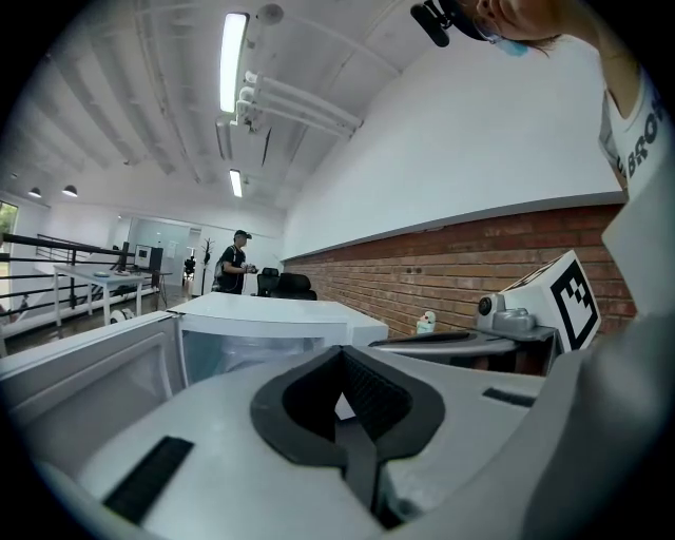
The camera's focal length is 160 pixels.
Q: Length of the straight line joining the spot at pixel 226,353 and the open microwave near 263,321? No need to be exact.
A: 13 inches
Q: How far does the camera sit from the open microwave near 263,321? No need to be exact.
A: 11 inches
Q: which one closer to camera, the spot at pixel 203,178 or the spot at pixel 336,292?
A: The spot at pixel 336,292
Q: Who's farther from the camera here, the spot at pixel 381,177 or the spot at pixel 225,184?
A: The spot at pixel 225,184
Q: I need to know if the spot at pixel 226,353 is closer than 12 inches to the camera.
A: No
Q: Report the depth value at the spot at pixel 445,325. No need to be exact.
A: 27 inches
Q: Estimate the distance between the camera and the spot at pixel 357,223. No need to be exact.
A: 49 inches
